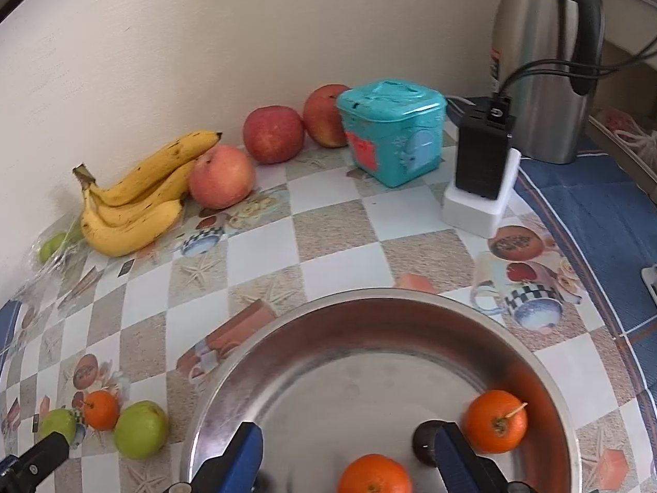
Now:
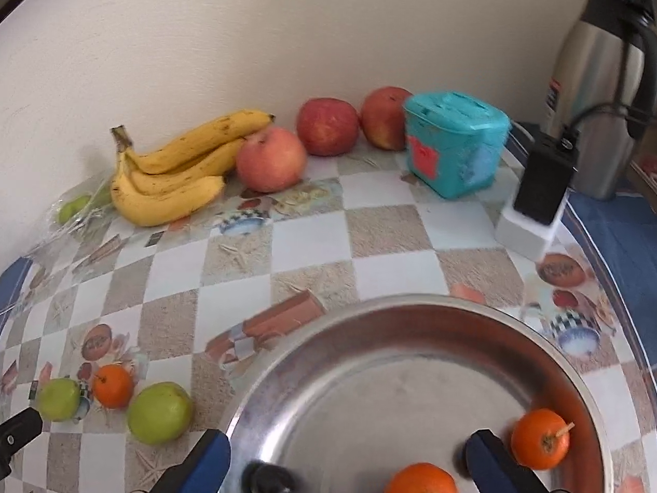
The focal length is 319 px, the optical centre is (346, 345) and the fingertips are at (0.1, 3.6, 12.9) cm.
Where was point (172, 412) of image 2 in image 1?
[150, 428]
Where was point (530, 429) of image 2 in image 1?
[479, 413]
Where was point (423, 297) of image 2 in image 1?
[363, 291]
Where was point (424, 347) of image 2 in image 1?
[370, 341]
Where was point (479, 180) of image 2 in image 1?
[423, 164]
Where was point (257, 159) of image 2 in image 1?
[204, 179]
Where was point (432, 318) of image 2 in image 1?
[373, 311]
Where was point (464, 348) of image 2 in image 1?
[410, 337]
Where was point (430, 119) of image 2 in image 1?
[360, 113]
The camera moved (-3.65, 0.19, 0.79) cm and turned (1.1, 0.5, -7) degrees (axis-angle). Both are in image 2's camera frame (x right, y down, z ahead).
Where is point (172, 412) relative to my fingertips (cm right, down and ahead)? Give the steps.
Same point in image 1: (150, 428)
Lens distortion: too large to triangulate
Depth ~ 18.0 cm
Right of the camera ~ -11.2 cm
Down from the camera ~ 4.3 cm
From the fingertips = (right, down, depth) - fingertips = (-11.2, 4.3, 18.0) - (0.1, 3.6, 12.9) = (-11.3, 0.7, 5.1) cm
Between the fingers? no
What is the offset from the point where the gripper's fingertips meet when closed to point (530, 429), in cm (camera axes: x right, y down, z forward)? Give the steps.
Same point in image 1: (479, 413)
Lens distortion: too large to triangulate
Depth ~ 15.3 cm
Right of the camera ~ 10.4 cm
Down from the camera ~ 4.7 cm
From the fingertips = (right, down, depth) - fingertips = (10.4, 4.7, 15.3) - (0.1, 3.6, 12.9) = (10.3, 1.1, 2.4) cm
Between the fingers? no
